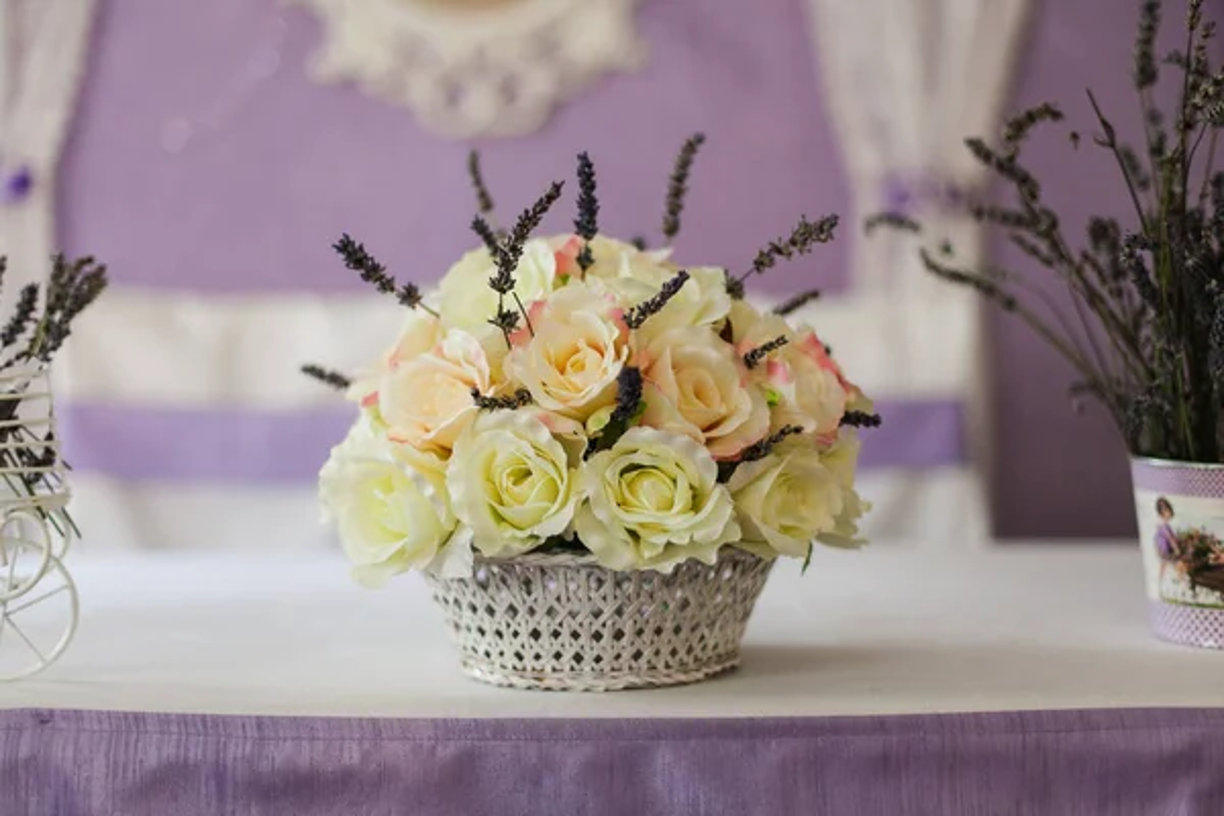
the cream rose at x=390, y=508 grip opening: 0.10 m
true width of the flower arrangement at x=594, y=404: 0.32 m
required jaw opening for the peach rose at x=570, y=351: 0.07 m
